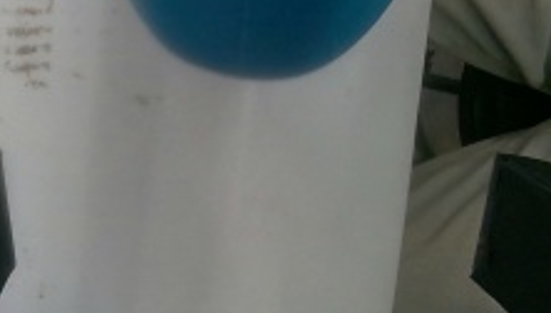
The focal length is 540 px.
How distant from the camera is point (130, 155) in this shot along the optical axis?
1.070 feet

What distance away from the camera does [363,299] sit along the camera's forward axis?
0.34 metres

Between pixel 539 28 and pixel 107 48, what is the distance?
344mm

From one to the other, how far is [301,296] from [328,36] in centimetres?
27.7

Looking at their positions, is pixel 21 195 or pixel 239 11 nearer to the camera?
pixel 239 11

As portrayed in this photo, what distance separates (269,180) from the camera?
33.1 centimetres

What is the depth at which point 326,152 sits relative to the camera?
0.33 metres

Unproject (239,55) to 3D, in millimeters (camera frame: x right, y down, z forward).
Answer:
(-6, -16, 85)

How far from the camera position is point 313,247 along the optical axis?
1.106 ft

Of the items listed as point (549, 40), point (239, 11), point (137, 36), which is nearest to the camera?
point (239, 11)

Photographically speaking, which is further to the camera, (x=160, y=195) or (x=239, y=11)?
(x=160, y=195)

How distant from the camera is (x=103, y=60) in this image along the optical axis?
0.32 m

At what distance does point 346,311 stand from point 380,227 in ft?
0.19

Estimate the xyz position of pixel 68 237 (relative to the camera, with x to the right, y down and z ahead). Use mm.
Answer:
(-133, 52, 330)

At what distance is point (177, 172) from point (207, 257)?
2.21 inches

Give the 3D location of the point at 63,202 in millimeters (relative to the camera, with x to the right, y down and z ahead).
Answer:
(-135, 29, 327)

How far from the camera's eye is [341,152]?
0.33 metres

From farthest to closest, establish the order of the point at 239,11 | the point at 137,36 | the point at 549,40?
the point at 549,40 > the point at 137,36 > the point at 239,11

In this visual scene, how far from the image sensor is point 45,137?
323 mm

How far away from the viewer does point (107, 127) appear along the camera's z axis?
32.4 centimetres

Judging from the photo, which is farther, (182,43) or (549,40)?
(549,40)

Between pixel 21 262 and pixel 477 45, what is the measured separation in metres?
0.41

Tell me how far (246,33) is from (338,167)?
0.841ft
